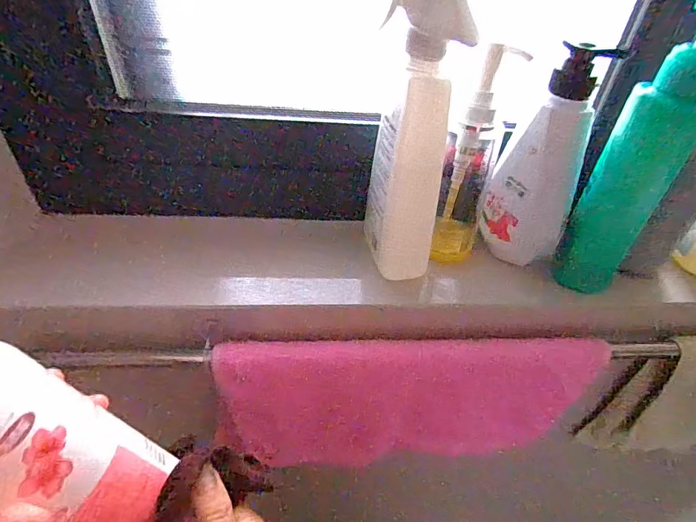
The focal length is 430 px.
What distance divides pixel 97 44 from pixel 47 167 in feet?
0.401

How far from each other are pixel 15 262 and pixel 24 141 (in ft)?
0.383

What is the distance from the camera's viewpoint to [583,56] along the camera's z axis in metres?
0.317

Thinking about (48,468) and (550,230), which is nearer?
(48,468)

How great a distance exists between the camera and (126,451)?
0.238m

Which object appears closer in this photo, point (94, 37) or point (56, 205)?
point (94, 37)

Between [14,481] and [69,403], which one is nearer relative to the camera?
[14,481]

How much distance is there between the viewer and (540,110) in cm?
34.1

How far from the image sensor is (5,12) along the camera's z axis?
0.366 metres

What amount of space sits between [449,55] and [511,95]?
0.198 feet

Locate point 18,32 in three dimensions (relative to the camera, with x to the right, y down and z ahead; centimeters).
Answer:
(-26.6, -18.7, 37.5)

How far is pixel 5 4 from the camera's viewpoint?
36.3 cm

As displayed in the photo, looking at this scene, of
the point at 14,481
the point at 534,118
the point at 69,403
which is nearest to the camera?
the point at 14,481

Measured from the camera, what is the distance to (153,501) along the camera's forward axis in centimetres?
24.0

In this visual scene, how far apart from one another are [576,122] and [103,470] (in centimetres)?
39.4

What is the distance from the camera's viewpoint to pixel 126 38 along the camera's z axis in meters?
0.399

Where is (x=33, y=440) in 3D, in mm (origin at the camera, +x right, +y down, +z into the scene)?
(-136, 78, 200)

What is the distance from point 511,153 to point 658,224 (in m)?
0.166

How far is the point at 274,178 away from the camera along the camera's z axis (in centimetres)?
44.7

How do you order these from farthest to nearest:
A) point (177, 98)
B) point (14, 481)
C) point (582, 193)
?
point (177, 98) > point (582, 193) > point (14, 481)

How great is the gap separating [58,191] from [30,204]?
2.9cm

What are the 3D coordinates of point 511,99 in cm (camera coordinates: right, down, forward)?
(13.6, -13.3, 34.3)

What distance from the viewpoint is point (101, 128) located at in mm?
423
